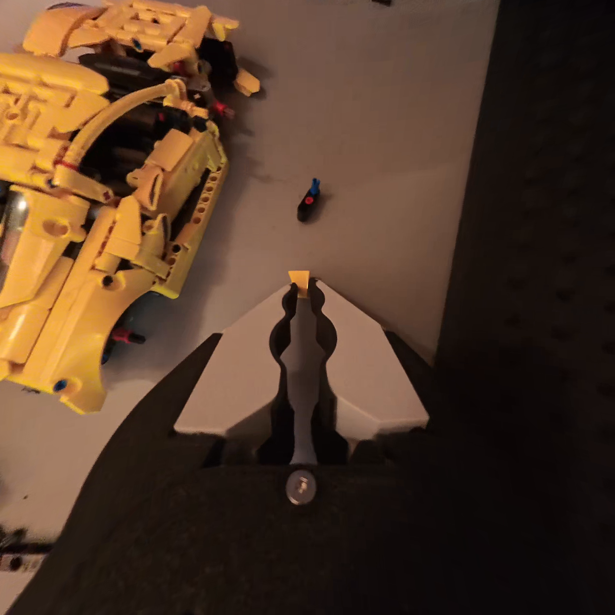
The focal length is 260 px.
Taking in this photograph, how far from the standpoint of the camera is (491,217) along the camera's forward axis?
0.149 meters

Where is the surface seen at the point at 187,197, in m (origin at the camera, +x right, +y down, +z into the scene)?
(-0.074, -0.068, 0.159)

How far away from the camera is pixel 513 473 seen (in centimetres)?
11.9

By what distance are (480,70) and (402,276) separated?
17.6 cm

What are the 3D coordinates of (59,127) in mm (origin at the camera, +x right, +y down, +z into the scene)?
(-106, -77, 110)

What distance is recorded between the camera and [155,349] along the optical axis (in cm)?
15.7

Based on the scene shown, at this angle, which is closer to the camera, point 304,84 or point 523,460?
point 523,460

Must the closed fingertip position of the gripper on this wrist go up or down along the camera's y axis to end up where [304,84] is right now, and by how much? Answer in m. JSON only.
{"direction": "up", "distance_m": 0.155}

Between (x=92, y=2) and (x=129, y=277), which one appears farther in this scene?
(x=92, y=2)

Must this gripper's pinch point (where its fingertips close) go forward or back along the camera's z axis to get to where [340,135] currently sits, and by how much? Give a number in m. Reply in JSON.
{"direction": "forward", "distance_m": 0.032}

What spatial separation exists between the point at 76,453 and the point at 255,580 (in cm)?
16.7

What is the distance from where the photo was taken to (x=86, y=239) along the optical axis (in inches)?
4.74

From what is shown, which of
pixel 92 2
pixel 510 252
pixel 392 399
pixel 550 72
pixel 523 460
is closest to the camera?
pixel 392 399

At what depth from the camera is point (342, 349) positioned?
0.088 meters

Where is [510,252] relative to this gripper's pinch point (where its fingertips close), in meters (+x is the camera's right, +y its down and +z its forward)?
(0.111, -0.016, -0.011)

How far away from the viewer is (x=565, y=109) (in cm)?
16.0

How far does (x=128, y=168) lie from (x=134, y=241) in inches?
2.12

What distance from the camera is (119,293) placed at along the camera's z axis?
122 mm

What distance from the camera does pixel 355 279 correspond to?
16.2 cm

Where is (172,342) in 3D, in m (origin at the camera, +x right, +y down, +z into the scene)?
(-0.082, 0.022, 0.157)

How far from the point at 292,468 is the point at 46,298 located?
0.132 metres

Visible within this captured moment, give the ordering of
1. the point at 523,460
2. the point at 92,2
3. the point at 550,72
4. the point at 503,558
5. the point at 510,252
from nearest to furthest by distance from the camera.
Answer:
the point at 503,558 < the point at 523,460 < the point at 510,252 < the point at 550,72 < the point at 92,2

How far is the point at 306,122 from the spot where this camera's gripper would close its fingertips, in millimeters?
126

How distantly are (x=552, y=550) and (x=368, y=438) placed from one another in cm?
12.4

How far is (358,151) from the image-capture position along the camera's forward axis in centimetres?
18.2

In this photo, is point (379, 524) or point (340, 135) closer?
point (379, 524)

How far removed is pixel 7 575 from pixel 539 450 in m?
0.274
